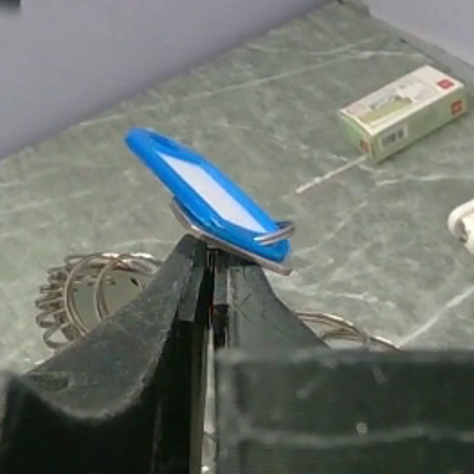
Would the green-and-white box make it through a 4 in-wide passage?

yes

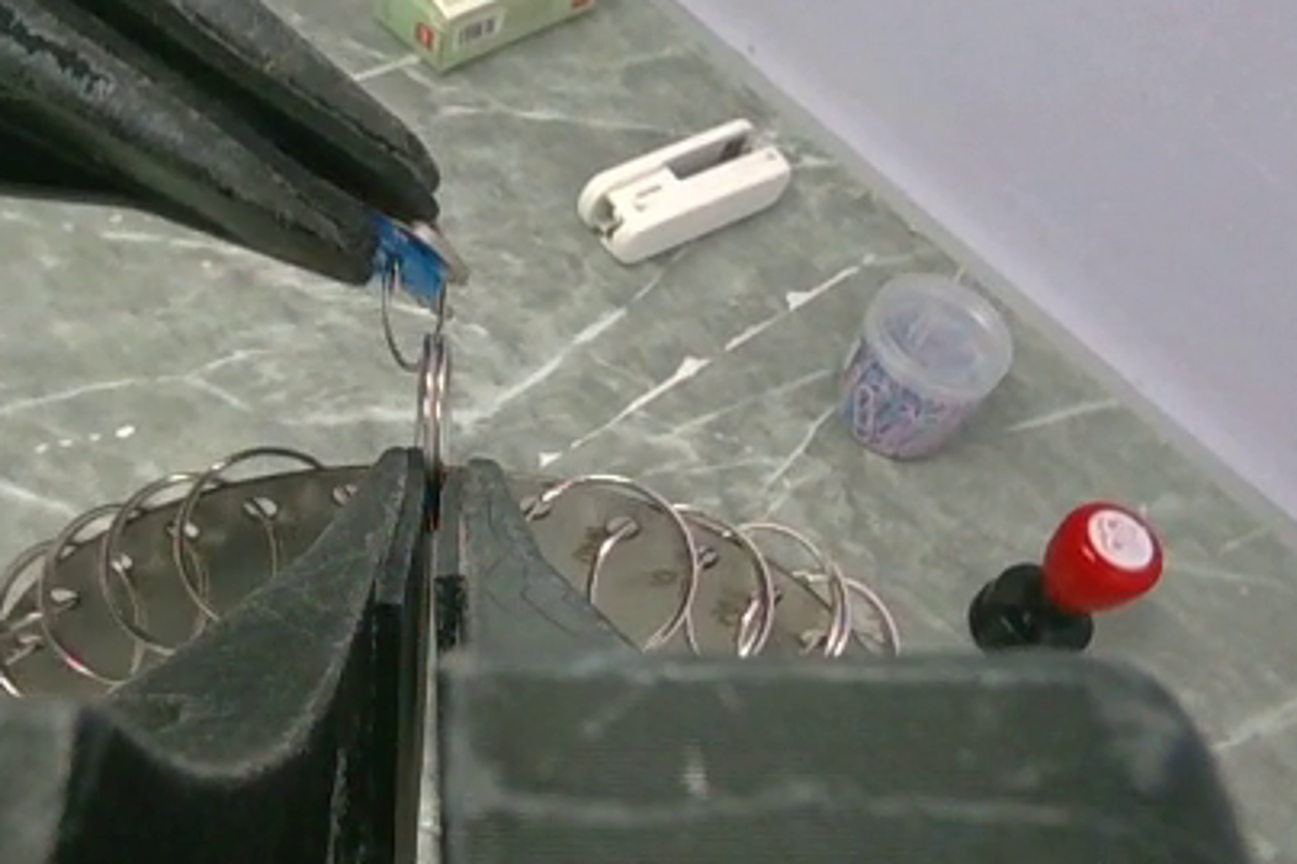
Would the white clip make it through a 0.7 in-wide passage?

no

